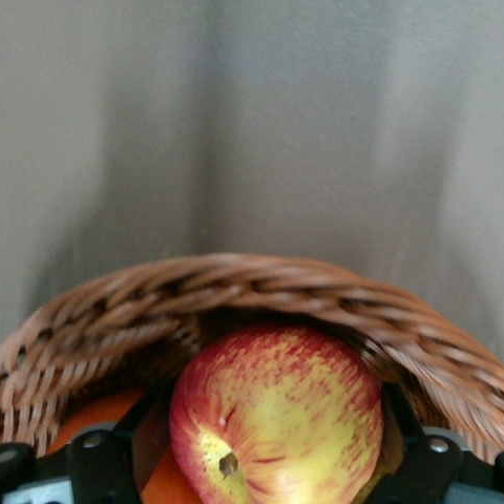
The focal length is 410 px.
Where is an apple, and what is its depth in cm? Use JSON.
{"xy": [275, 410], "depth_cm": 12.0}
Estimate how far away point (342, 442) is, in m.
0.122
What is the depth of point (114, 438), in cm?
11.2
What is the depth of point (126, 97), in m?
0.169
